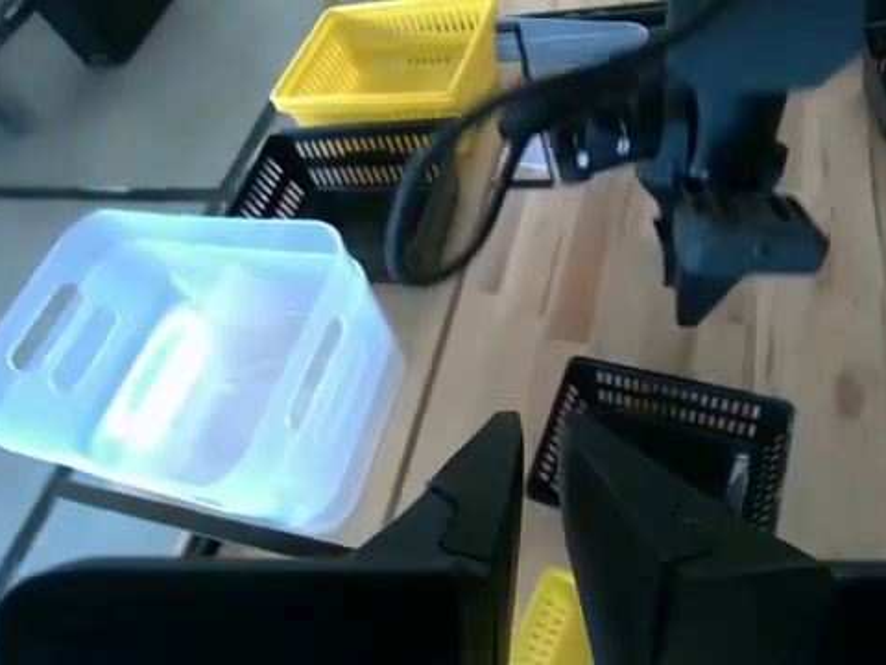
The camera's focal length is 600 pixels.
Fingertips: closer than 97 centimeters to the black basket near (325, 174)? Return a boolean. True
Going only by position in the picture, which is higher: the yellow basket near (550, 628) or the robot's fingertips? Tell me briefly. In the picture, the robot's fingertips appear higher than the yellow basket near (550, 628).
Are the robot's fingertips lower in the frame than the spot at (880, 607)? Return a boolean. False.
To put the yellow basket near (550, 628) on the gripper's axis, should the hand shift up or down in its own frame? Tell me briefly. Move the gripper down.
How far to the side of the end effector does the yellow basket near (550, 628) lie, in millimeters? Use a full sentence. Measured sideways from the fingers, the position of the yellow basket near (550, 628) is 23 millimeters right.
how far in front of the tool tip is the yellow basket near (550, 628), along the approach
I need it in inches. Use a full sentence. The forward distance from the fingertips along the tool axis to the yellow basket near (550, 628) is 7.3 inches.
